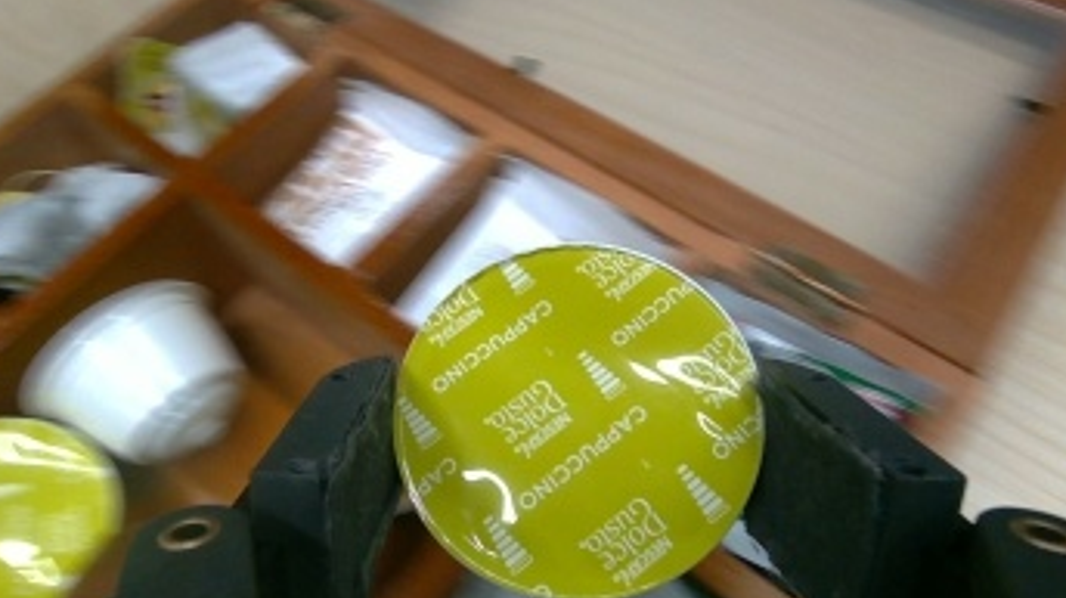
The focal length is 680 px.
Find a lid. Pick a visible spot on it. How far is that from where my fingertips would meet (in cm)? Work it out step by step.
Where the fingertips would meet: at (563, 398), depth ≈ 11.2 cm
Lid: at (577, 429), depth ≈ 7.9 cm
Forward = object depth - fingertip depth = 7.9 - 11.2 = -3.3 cm
Right of the fingertips ≈ -0.1 cm
Down from the fingertips ≈ 0.2 cm
Distance = √(forward² + right² + down²) = √((-3.3)² + (-0.1)² + 0.2²) = 3.3 cm
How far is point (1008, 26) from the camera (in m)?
0.25
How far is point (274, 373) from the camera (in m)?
0.21
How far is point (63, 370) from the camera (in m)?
0.16
